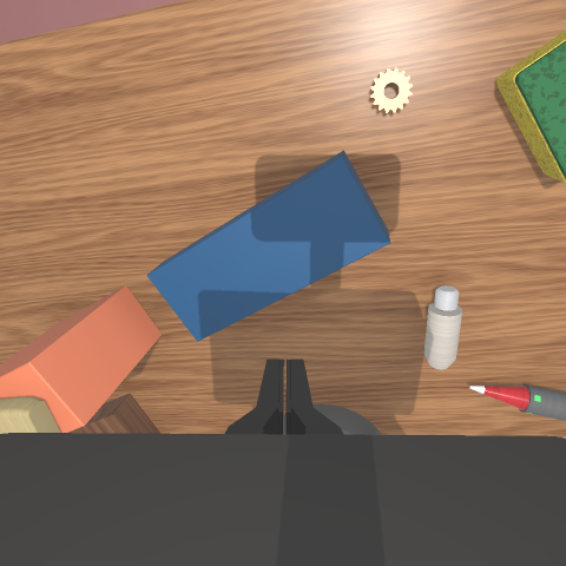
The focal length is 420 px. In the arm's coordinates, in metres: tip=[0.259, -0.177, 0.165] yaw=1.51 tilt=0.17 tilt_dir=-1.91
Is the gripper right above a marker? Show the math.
Marker: pixel (557, 405)
Spot straight below the gripper: (318, 256)
Gap right in the picture ≈ 0.160 m
Gap up in the picture ≈ -0.097 m
Picture right, in the arm's axes = (cos(yaw), sin(yaw)) = (cos(1.51), sin(1.51)) = (0.061, 0.998)
Picture up, in the arm's axes = (-sin(yaw), cos(yaw)) = (-0.998, 0.061)
Move = gap right × picture right + gap up × picture up = 0.160 × (0.061, 0.998) + (-0.097) × (-0.998, 0.061) = (0.107, 0.154) m
New position = tip + move = (0.259, -0.177) + (0.107, 0.154) = (0.366, -0.023) m
Length of the move = √(0.107² + 0.154²) = 0.188 m
Lined up (within 0.02 m)? 0.188 ≥ 0.02, so no
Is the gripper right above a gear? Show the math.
Gear: pixel (401, 90)
Spot straight below the gripper: (318, 256)
Gap right in the picture ≈ 0.039 m
Gap up in the picture ≈ 0.090 m
Picture right, in the arm's axes = (cos(yaw), sin(yaw)) = (cos(1.51), sin(1.51)) = (0.061, 0.998)
Picture up, in the arm's axes = (-sin(yaw), cos(yaw)) = (-0.998, 0.061)
Move = gap right × picture right + gap up × picture up = 0.039 × (0.061, 0.998) + 0.090 × (-0.998, 0.061) = (-0.087, 0.044) m
New position = tip + move = (0.259, -0.177) + (-0.087, 0.044) = (0.172, -0.133) m
Length of the move = √((-0.087)² + 0.044²) = 0.097 m
Lined up (within 0.02 m)? 0.097 ≥ 0.02, so no
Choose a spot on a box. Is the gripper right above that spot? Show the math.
Box: pixel (73, 361)
Spot straight below the gripper: (318, 256)
Gap right in the picture ≈ -0.135 m
Gap up in the picture ≈ -0.056 m
Picture right, in the arm's axes = (cos(yaw), sin(yaw)) = (cos(1.51), sin(1.51)) = (0.061, 0.998)
Picture up, in the arm's axes = (-sin(yaw), cos(yaw)) = (-0.998, 0.061)
Move = gap right × picture right + gap up × picture up = -0.135 × (0.061, 0.998) + (-0.056) × (-0.998, 0.061) = (0.048, -0.138) m
New position = tip + move = (0.259, -0.177) + (0.048, -0.138) = (0.307, -0.315) m
Length of the move = √(0.048² + (-0.138)²) = 0.146 m
Lined up (within 0.02 m)? 0.146 ≥ 0.02, so no
